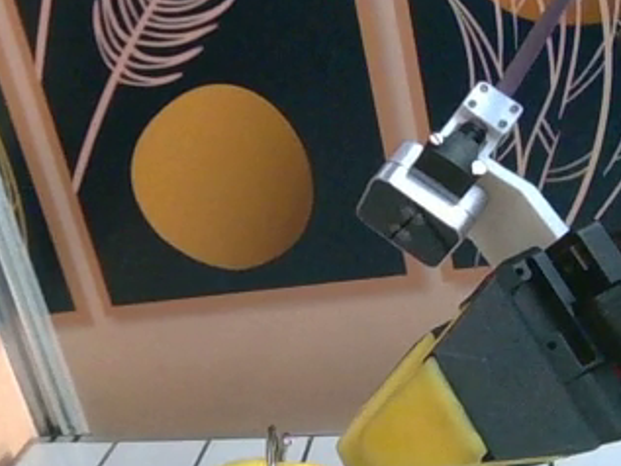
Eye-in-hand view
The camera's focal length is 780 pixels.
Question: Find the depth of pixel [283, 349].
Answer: Approximately 0.776 meters

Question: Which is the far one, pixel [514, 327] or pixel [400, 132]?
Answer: Pixel [400, 132]

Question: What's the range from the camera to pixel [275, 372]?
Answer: Approximately 0.786 meters

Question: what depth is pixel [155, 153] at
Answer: Approximately 0.727 meters

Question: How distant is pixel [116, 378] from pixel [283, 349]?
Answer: Approximately 0.197 meters

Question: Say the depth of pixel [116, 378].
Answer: Approximately 0.833 meters

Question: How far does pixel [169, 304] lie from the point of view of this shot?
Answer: Approximately 0.787 meters

